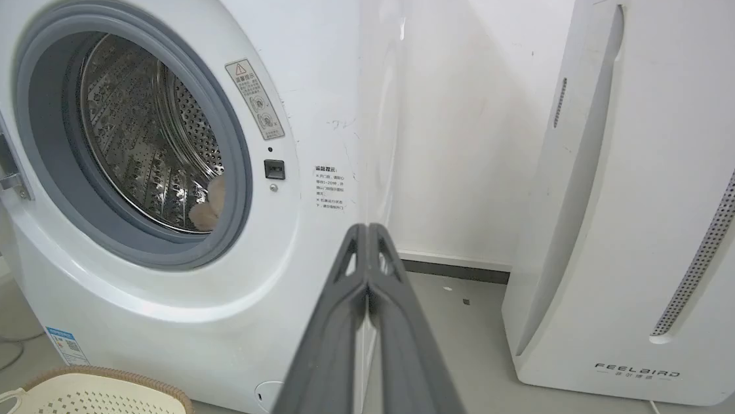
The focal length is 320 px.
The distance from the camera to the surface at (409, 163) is 84.6cm.
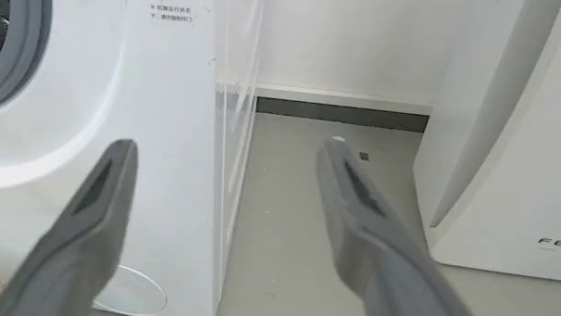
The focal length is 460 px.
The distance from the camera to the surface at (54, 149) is 41.9cm.
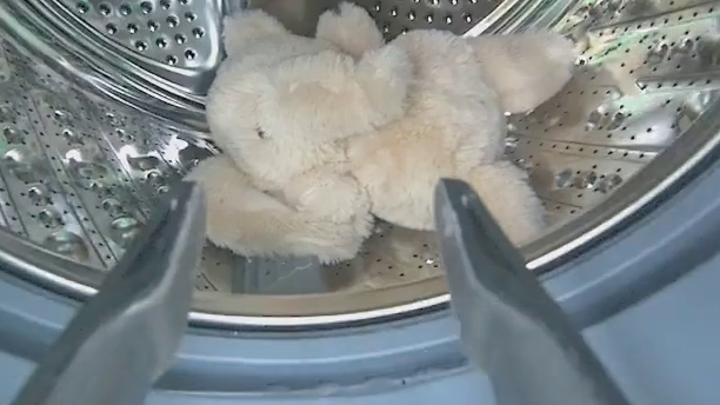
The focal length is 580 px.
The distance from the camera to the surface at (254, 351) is 22.6cm.
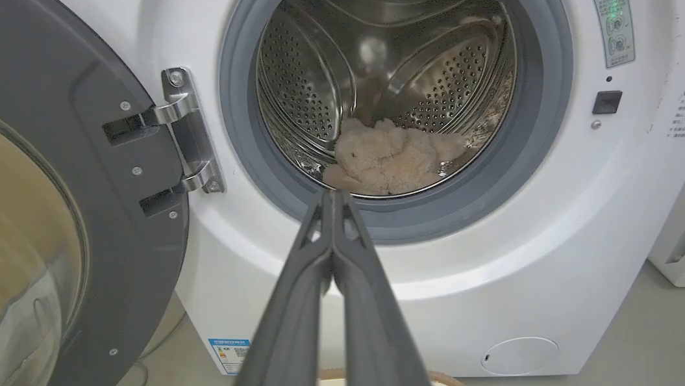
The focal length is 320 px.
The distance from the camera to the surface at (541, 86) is 29.5cm.
